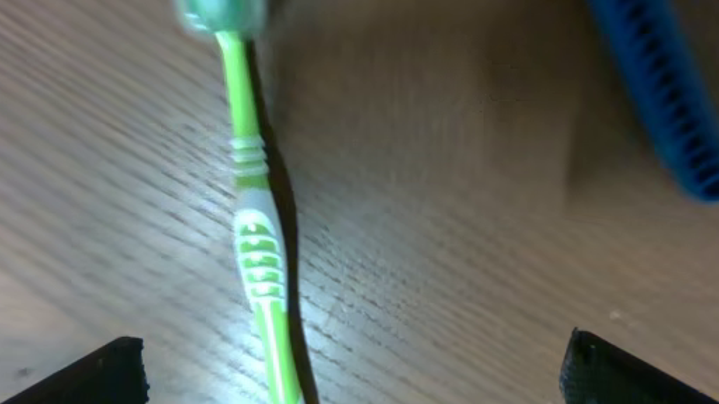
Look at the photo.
Depth to the point at 415,323, please. [cm] Round it.
Answer:
14 cm
depth of the point at 318,201
[cm] Round it.
Answer:
13 cm
does the camera sit more than 30 cm from the point at 408,14
Answer:
No
